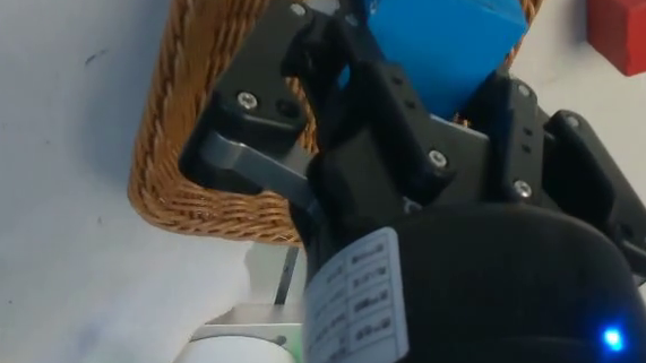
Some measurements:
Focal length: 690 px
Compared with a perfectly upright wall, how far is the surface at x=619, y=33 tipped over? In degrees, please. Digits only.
3
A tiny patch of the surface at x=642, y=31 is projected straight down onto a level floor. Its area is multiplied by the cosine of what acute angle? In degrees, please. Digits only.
2
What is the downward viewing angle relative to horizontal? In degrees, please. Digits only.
50
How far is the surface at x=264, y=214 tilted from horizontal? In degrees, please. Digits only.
76
